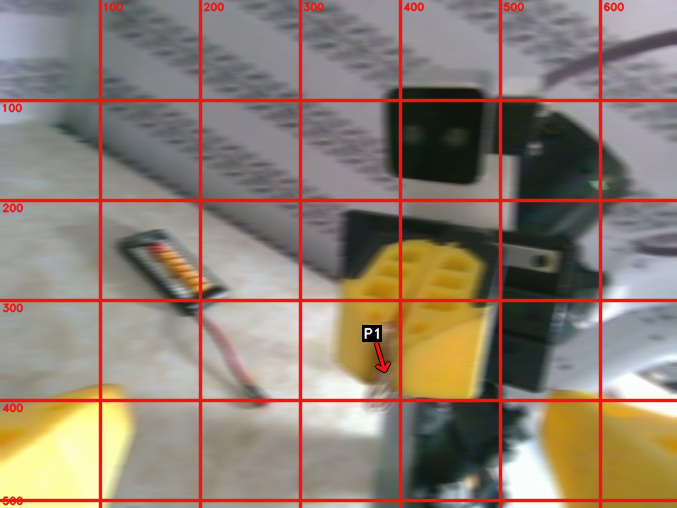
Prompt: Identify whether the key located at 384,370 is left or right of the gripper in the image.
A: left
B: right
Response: B

